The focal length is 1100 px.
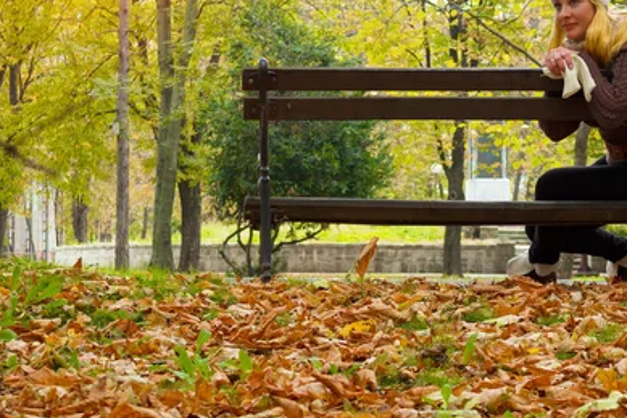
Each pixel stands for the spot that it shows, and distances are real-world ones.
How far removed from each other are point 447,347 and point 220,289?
2.05 meters

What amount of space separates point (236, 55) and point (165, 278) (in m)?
12.6

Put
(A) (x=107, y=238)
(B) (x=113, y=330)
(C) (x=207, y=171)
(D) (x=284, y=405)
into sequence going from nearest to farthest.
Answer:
(D) (x=284, y=405) → (B) (x=113, y=330) → (C) (x=207, y=171) → (A) (x=107, y=238)

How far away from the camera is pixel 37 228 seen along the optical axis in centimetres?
4101

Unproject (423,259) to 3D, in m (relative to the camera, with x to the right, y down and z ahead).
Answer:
(2.46, 1.12, 24.53)

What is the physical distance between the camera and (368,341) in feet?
14.9

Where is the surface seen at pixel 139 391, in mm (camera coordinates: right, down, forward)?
(-540, 566, 3428)

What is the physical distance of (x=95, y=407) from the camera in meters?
3.27

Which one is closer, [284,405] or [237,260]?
[284,405]

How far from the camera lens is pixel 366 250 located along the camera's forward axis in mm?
5849

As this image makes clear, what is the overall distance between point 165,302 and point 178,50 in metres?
12.7

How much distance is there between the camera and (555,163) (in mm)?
19933

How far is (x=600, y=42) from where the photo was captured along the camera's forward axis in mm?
5916

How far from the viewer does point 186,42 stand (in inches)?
665

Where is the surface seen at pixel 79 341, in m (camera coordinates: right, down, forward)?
(-0.96, 0.54, 4.56)

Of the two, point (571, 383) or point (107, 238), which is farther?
point (107, 238)

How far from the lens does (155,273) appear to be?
764 centimetres

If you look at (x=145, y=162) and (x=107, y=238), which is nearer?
(x=145, y=162)

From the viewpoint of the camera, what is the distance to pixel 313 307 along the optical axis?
5376mm

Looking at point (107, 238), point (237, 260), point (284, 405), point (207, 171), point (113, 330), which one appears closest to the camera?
point (284, 405)

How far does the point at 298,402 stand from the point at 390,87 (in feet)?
10.6

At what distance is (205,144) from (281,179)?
160 inches

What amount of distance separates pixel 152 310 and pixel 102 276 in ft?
4.89
